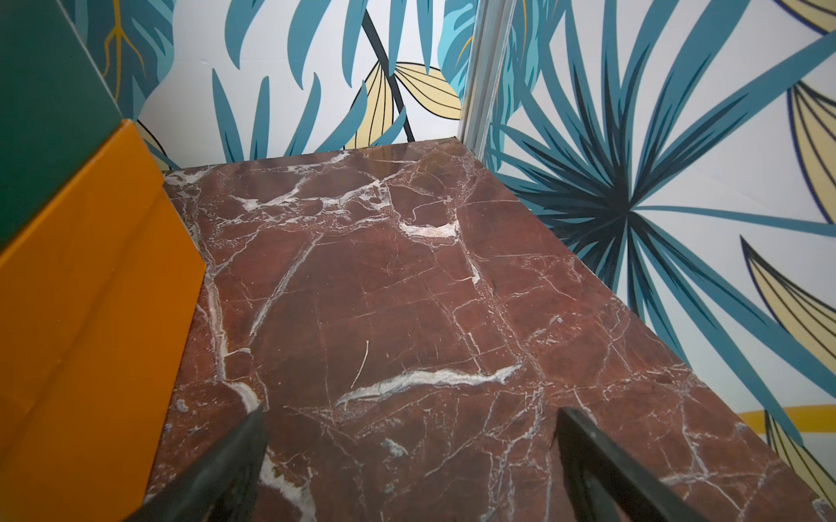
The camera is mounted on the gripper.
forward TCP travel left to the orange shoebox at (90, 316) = 0.05 meters
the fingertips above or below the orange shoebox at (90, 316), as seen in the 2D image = below
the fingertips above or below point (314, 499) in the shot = above
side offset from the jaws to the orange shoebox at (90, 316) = left: 0.15 meters
